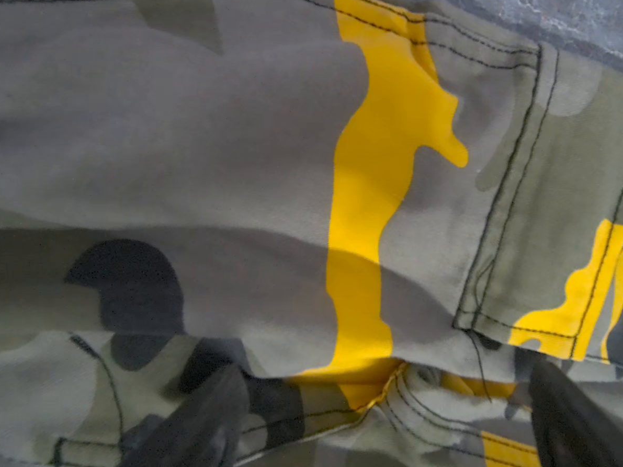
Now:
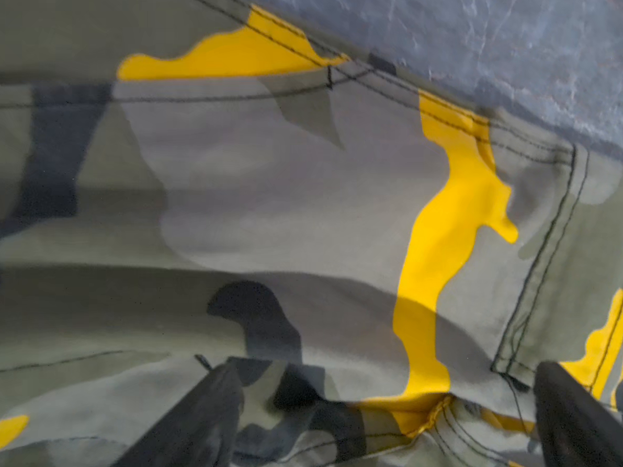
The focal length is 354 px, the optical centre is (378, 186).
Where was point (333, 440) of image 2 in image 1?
[263, 424]
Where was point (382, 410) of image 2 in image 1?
[327, 384]
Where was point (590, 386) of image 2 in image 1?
[574, 337]
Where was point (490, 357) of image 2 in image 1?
[450, 312]
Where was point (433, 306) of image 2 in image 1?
[376, 256]
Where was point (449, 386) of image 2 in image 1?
[392, 349]
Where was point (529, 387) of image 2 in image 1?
[501, 344]
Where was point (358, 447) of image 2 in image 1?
[294, 430]
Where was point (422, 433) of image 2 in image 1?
[372, 407]
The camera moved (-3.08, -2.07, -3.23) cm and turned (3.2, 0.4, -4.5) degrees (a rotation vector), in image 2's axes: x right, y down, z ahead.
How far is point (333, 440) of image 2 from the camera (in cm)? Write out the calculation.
In image 1: (263, 424)
Lens distortion: small, but non-square pixels can throw off triangulation
Depth ≈ 16.3 cm
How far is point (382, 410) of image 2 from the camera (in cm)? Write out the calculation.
In image 1: (327, 384)
Lens distortion: small, but non-square pixels can throw off triangulation
Depth ≈ 17.4 cm
